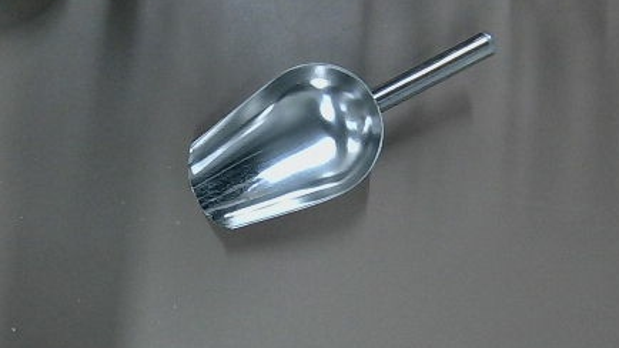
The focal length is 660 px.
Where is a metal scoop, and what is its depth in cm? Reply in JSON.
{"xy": [300, 140], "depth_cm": 48.3}
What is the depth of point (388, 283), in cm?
50.7
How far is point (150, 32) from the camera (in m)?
0.507
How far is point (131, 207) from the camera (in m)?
0.497
